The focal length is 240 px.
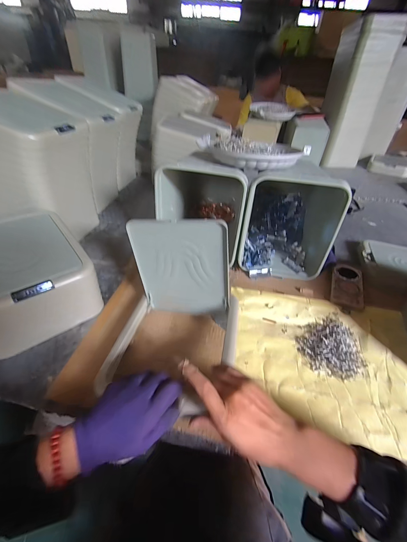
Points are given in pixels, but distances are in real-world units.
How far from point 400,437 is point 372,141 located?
1809 mm

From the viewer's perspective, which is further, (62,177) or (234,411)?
(62,177)

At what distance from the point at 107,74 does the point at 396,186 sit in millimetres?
1836

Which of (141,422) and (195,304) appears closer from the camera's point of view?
(141,422)

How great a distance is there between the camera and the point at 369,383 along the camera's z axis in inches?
17.11

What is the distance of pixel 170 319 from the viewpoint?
1.692 ft

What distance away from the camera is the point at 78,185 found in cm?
67.4

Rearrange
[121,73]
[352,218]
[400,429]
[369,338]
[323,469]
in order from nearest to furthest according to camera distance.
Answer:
[323,469] < [400,429] < [369,338] < [352,218] < [121,73]

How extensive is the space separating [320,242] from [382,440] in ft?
1.366

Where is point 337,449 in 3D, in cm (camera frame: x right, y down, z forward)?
(15.0, 20.0, 26.8)

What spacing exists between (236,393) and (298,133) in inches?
54.52

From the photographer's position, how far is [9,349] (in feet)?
1.404

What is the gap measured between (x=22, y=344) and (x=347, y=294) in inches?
27.81

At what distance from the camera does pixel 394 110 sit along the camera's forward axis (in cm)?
143.6

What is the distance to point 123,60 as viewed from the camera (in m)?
1.447

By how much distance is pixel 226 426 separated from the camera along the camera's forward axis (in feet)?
0.889

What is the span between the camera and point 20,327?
16.25 inches

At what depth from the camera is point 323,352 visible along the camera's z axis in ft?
1.536

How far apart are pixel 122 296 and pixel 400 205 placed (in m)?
1.215

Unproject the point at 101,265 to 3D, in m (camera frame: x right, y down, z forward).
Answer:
(-0.276, -0.016, 0.644)

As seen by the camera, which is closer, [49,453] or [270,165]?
[49,453]

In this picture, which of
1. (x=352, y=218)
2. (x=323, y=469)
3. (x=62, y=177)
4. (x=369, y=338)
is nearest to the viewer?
(x=323, y=469)

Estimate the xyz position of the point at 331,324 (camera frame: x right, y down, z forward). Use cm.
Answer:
(28.2, 11.7, 52.8)
